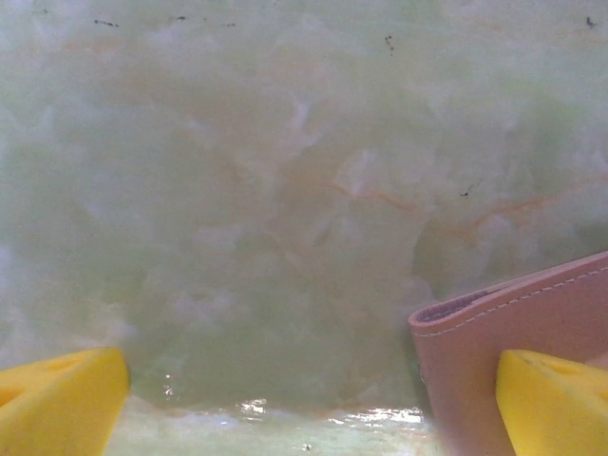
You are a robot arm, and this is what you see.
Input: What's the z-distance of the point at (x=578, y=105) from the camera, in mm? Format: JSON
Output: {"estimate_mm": 98}
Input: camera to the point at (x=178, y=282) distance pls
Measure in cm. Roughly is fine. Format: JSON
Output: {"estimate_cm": 9}
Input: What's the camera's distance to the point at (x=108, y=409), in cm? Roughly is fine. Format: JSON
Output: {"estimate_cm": 9}
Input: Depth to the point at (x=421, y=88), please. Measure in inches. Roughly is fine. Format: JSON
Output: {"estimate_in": 4}
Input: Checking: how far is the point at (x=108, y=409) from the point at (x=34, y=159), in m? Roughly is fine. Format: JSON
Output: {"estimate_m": 0.06}
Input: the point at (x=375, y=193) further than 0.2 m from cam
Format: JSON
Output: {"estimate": false}
